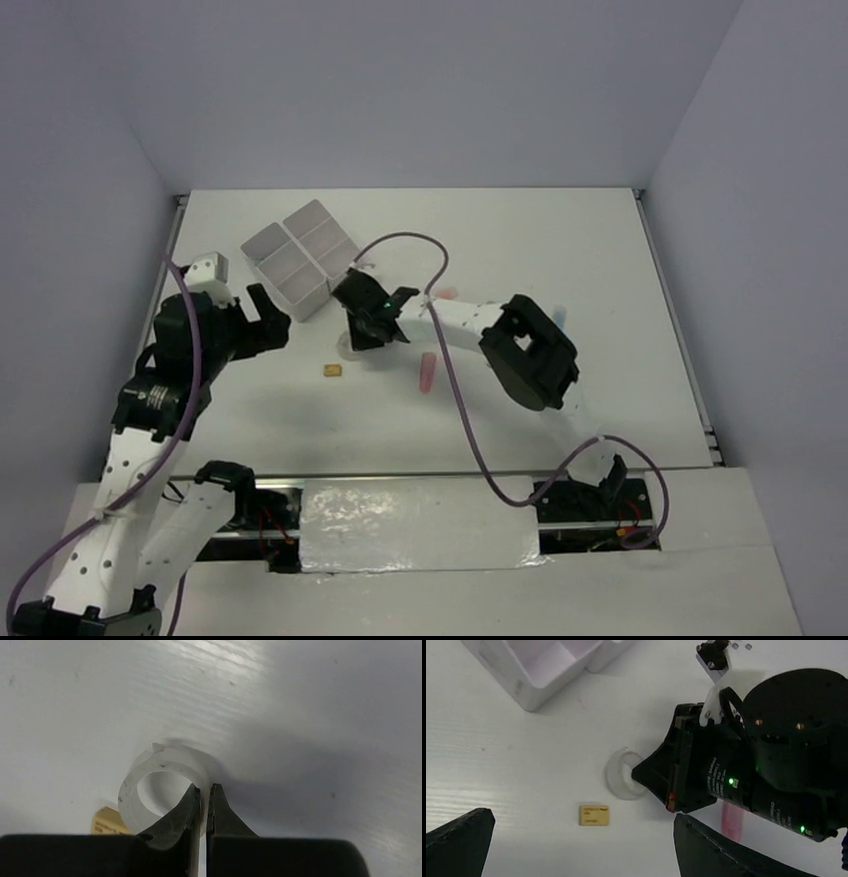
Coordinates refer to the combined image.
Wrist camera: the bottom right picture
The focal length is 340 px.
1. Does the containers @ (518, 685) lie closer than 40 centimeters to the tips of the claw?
Yes.
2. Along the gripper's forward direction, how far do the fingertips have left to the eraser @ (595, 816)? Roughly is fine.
The forward offset of the eraser @ (595, 816) from the gripper's fingertips along the tool axis is 5 inches.
